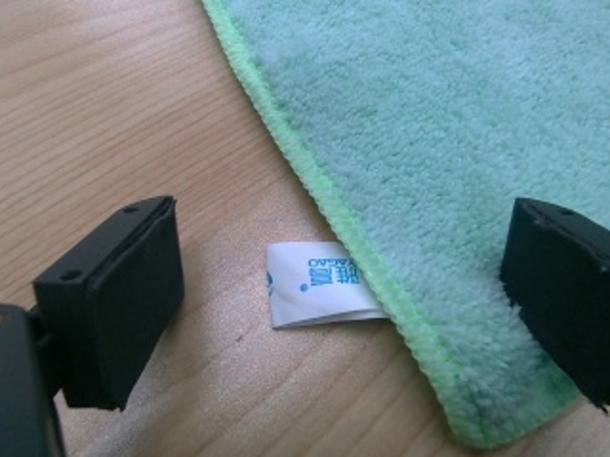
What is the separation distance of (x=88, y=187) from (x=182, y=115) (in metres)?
0.034

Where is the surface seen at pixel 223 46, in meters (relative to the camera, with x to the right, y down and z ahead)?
(-0.026, -0.058, 0.132)

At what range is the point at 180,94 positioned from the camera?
0.128 m

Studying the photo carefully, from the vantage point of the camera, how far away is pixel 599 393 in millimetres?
64

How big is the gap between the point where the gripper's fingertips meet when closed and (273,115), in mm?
31

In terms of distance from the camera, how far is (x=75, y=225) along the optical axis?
11.0cm

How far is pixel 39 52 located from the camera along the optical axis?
13.6 cm

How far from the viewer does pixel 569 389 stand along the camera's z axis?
80mm

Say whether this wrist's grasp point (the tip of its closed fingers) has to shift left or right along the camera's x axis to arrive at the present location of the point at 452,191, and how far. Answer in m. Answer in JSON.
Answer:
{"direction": "right", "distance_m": 0.028}

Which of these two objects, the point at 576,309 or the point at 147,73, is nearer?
the point at 576,309

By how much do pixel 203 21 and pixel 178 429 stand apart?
126 mm

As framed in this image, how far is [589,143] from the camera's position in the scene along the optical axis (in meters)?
0.112

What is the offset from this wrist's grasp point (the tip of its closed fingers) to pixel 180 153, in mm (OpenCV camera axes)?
(-43, -17, 12)

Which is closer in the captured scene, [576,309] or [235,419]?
[576,309]

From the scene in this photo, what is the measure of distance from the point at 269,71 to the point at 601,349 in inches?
3.97

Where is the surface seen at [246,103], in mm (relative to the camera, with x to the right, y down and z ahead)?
(-17, -38, 125)

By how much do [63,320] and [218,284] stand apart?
0.043m

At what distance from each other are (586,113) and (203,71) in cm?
12.0

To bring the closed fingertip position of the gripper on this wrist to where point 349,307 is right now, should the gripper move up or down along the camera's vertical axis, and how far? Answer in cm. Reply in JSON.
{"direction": "down", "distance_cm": 2.3}

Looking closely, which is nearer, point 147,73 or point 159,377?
point 159,377

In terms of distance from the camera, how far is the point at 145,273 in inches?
2.95

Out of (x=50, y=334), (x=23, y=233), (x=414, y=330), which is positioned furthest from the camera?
(x=23, y=233)

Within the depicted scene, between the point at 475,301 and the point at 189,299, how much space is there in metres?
0.066

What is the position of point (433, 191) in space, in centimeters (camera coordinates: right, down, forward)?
(3.1, -0.9, 9.8)

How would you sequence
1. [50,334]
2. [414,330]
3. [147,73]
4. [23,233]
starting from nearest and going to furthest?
1. [50,334]
2. [414,330]
3. [23,233]
4. [147,73]

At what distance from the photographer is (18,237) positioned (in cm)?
10.8

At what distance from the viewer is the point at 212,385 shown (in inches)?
3.65
